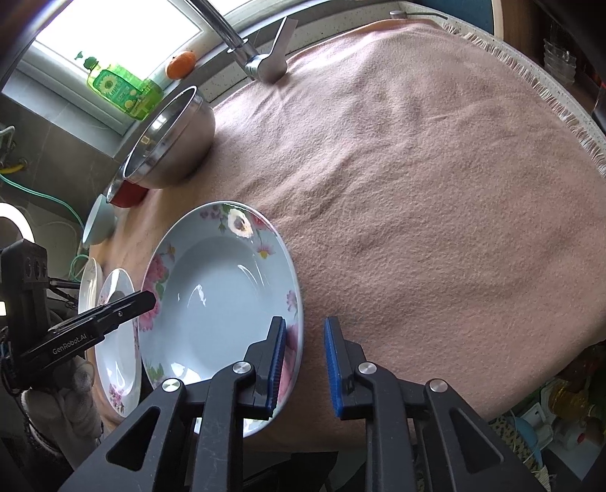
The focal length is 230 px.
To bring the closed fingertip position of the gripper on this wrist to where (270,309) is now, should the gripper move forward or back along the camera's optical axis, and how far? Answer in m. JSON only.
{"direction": "forward", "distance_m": 0.020}

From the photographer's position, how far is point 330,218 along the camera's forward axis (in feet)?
0.520

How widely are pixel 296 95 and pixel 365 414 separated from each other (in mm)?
279

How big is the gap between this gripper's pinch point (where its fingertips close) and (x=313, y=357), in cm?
2.7

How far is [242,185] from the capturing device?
200mm

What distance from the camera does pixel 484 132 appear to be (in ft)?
0.394

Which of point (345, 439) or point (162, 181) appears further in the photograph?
point (162, 181)

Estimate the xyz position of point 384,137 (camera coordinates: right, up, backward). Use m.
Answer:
(0.062, 0.097, -0.155)

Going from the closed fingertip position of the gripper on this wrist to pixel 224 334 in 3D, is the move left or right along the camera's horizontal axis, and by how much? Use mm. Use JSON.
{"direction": "left", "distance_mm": 63}

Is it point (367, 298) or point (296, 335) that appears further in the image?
point (367, 298)

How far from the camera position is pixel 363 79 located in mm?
177

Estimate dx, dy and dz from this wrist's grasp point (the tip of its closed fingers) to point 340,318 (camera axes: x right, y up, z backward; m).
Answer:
(0.021, 0.002, -0.011)

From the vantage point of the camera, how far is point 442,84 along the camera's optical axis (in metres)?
0.142

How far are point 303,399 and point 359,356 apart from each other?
0.246 feet

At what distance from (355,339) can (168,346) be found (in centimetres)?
16.4

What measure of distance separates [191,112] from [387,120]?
18.9cm

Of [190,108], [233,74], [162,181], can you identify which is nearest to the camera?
[190,108]

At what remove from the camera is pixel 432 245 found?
0.125m

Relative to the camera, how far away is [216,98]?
386mm

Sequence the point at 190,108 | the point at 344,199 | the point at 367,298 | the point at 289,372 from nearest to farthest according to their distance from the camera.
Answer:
the point at 289,372 < the point at 367,298 < the point at 344,199 < the point at 190,108

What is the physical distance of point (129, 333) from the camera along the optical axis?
228 mm

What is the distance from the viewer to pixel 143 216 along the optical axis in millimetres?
286

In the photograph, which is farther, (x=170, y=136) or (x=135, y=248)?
(x=135, y=248)

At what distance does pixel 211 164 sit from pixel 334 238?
0.586 ft

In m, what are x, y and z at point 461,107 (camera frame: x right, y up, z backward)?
(0.134, 0.133, -0.133)

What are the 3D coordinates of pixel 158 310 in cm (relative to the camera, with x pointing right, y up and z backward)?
(-13.9, -4.5, -18.8)
